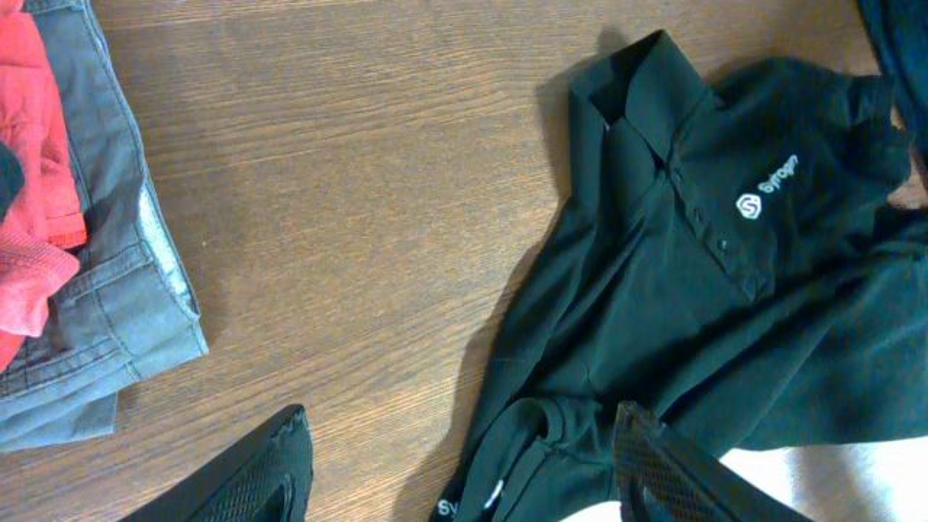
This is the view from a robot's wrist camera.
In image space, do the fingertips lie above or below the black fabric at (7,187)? below
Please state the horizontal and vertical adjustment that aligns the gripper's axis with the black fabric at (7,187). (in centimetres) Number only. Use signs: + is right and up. (-20.7, 0.9)
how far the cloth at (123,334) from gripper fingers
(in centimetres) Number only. 22.2
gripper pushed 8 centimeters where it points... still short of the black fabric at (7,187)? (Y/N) Y
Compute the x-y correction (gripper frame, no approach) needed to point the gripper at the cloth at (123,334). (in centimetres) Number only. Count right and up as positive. (-17.2, -6.4)
